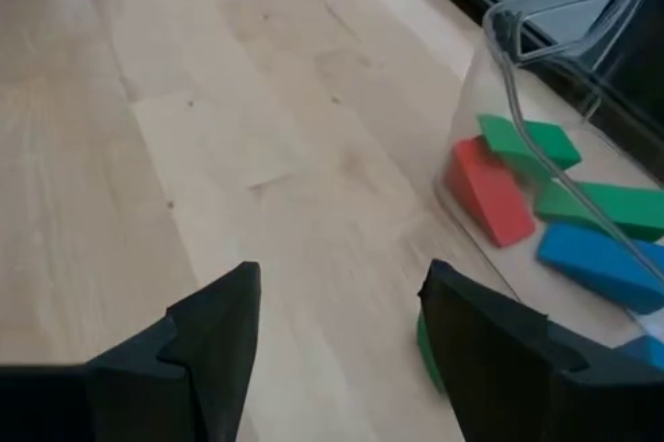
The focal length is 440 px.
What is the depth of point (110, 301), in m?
0.216
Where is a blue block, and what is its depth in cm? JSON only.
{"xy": [579, 251], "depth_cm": 23.9}
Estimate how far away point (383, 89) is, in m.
0.325
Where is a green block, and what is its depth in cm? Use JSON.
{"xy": [637, 207], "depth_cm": 24.3}
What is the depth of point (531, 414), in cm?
6.4
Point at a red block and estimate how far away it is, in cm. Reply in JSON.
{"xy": [479, 178], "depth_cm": 25.3}
